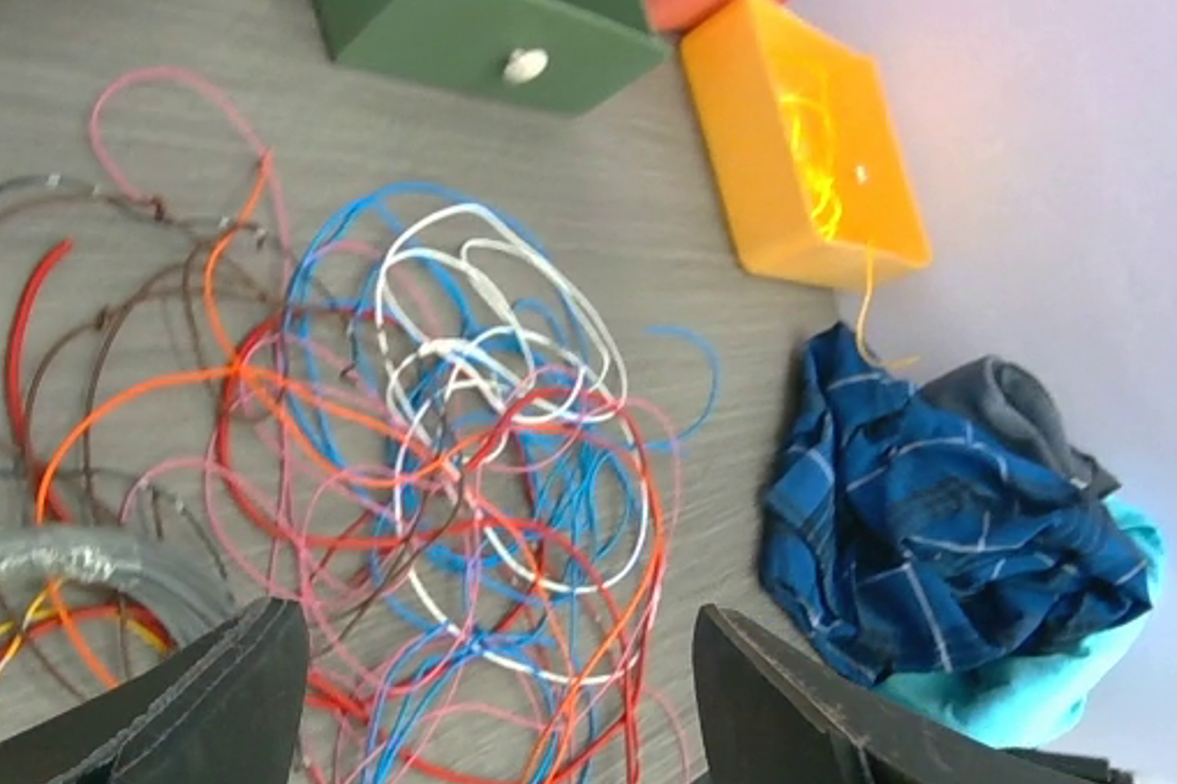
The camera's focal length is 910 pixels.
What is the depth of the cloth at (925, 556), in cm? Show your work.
Physical size ≈ 22.4 cm
Opposite edges: (781, 457), (1063, 651)
Size in pixels = √((1063 - 781)² + (651 - 457)²) = 342 px
Distance from the camera = focal length × physical size / size in pixels = 910 × 22.4 / 342 = 59.6 cm
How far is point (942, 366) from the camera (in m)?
0.744
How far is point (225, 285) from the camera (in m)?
0.327
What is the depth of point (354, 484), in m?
0.347
